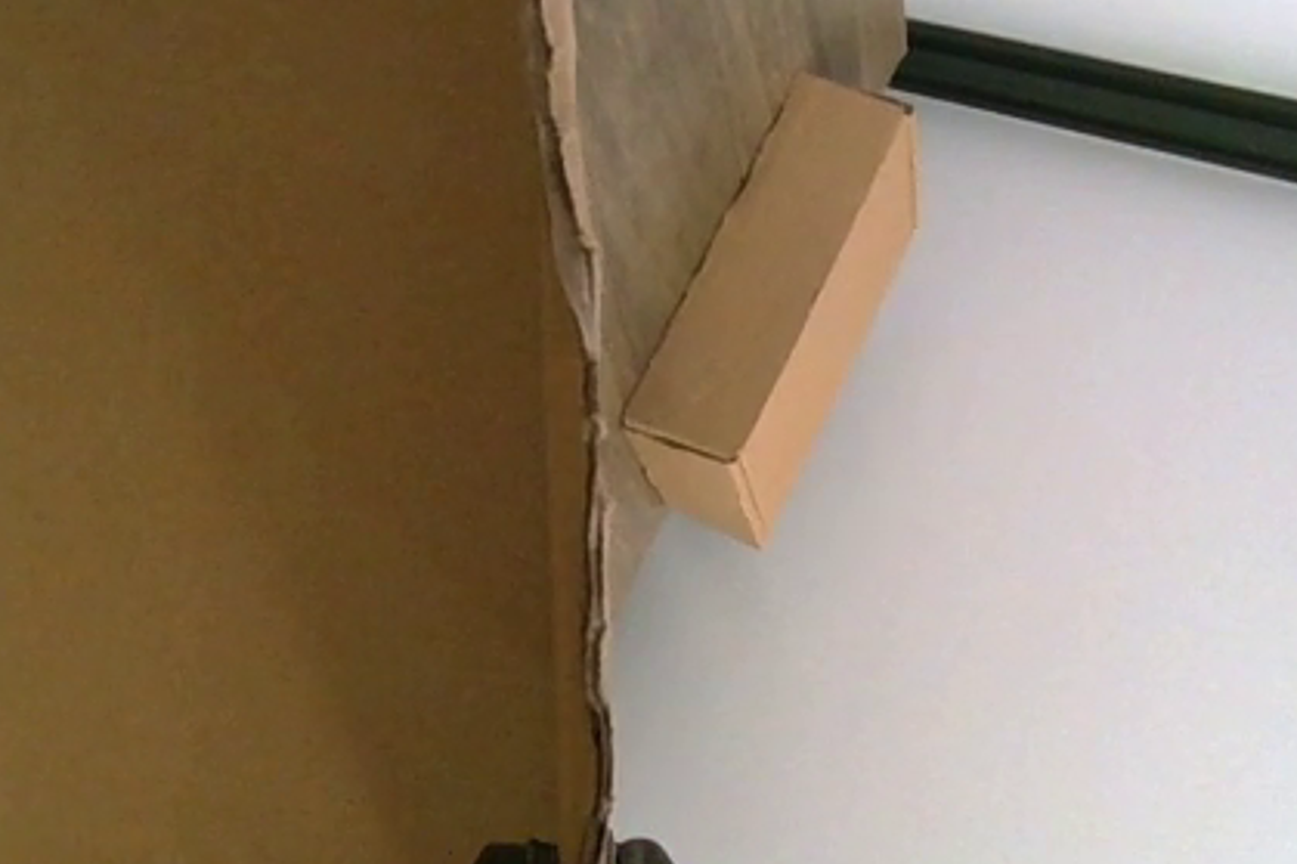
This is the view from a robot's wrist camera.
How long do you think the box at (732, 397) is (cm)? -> 19.7 centimeters.
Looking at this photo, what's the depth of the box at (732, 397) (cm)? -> 48.6 centimeters.
